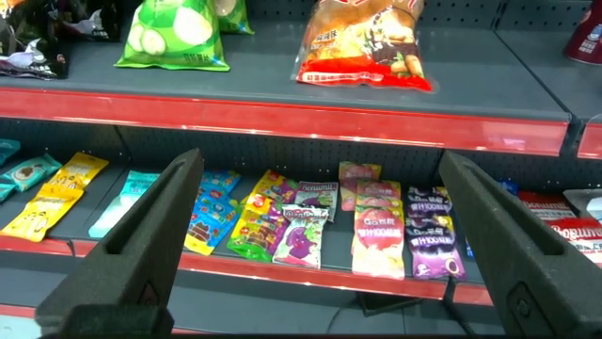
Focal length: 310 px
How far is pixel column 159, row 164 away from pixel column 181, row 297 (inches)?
About 17.0 inches.
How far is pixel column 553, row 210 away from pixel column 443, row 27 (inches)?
About 20.8 inches.
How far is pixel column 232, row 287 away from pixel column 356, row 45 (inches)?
About 33.9 inches.
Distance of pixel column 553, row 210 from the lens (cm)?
74.7 centimeters from the camera.
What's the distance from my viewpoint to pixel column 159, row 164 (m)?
Close to 0.886 meters.
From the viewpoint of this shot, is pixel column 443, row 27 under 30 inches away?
yes
